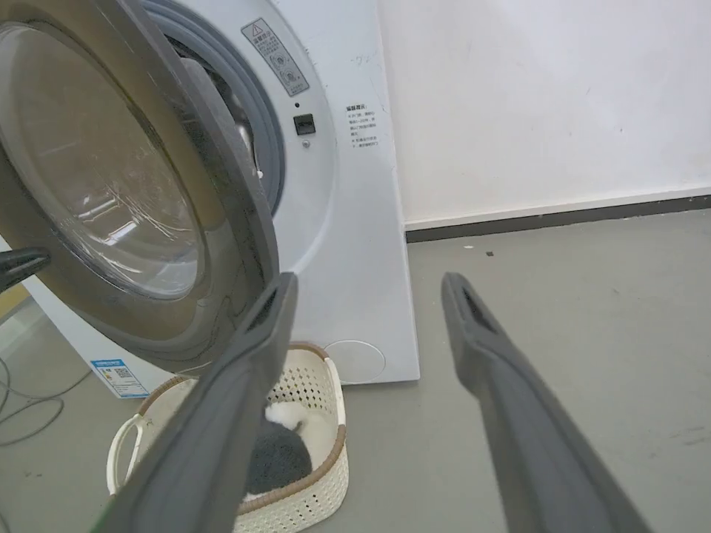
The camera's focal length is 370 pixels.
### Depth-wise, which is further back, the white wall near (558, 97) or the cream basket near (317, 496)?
Comparing the cream basket near (317, 496) and the white wall near (558, 97), the more distant object is the white wall.

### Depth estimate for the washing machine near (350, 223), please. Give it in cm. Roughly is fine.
From where the picture was taken, the washing machine near (350, 223) is about 47 cm away.

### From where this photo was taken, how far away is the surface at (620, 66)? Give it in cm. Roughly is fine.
Seen from the camera, the surface at (620, 66) lies at a depth of 77 cm.

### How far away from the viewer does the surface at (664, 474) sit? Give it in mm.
The camera is separated from the surface at (664, 474) by 463 mm.

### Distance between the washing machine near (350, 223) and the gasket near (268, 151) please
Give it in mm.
The segment joining the washing machine near (350, 223) and the gasket near (268, 151) has a length of 133 mm.

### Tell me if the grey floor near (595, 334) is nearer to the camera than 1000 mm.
Yep.

